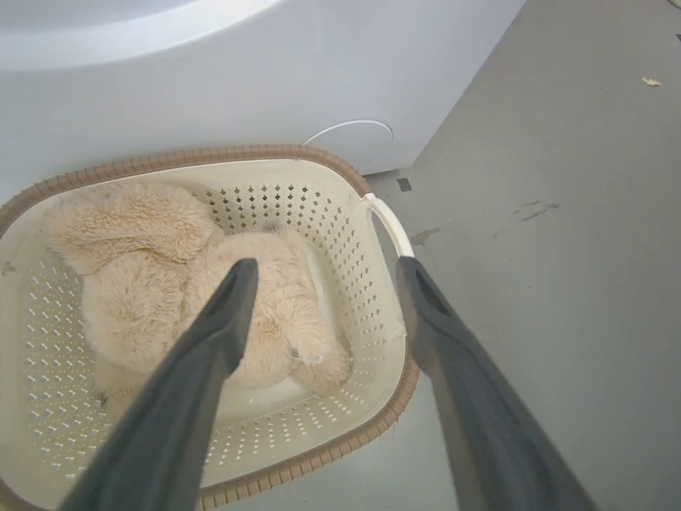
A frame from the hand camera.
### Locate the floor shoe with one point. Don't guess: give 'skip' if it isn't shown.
skip

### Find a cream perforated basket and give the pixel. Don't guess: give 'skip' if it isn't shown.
(342, 213)

